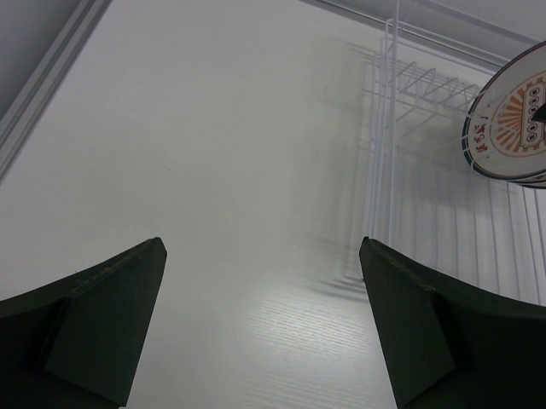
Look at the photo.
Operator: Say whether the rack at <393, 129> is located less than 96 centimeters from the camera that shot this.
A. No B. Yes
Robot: B
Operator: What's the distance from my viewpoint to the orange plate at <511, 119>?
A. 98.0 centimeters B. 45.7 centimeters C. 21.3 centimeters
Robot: B
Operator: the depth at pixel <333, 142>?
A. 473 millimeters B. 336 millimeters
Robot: A
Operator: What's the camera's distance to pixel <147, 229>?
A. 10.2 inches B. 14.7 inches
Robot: B
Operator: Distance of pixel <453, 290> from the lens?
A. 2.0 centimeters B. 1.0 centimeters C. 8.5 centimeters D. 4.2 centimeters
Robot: C
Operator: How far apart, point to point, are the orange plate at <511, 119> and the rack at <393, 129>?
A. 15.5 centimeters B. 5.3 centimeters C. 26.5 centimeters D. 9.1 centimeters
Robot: A
